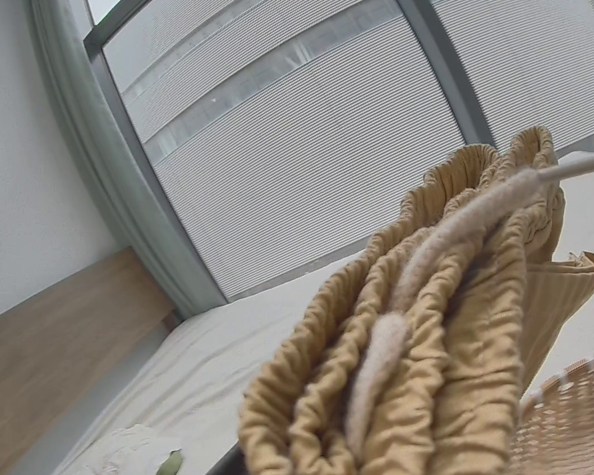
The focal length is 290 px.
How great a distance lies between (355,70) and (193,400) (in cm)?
125.6

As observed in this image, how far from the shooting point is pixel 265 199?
51.56 inches

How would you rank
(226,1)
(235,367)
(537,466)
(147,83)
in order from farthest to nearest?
(147,83), (226,1), (235,367), (537,466)

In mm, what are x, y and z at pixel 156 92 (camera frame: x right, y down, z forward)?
(-723, -715, 1322)

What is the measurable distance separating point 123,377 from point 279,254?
884 millimetres

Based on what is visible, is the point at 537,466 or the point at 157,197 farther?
the point at 157,197

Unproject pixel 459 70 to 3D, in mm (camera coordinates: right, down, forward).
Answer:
(564, -605, 849)

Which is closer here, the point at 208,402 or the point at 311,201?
the point at 208,402

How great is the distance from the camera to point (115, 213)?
134.9 cm

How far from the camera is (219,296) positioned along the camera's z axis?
4.673 feet

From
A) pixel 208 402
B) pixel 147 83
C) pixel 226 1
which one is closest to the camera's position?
pixel 208 402

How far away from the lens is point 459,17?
806mm

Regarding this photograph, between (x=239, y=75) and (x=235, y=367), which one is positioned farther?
(x=239, y=75)

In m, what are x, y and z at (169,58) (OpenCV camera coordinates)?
(-0.648, -0.858, 1.250)

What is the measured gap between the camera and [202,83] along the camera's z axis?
4.077 feet

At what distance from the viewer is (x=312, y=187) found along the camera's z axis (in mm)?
1238

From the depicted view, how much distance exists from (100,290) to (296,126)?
1100mm

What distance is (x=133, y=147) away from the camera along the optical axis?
1.365m

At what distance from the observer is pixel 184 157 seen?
4.496 ft

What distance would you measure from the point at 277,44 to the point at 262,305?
1074 millimetres

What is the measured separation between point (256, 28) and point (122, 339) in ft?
4.716

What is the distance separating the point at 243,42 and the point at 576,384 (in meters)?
1.479

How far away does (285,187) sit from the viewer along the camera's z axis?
126.9 cm
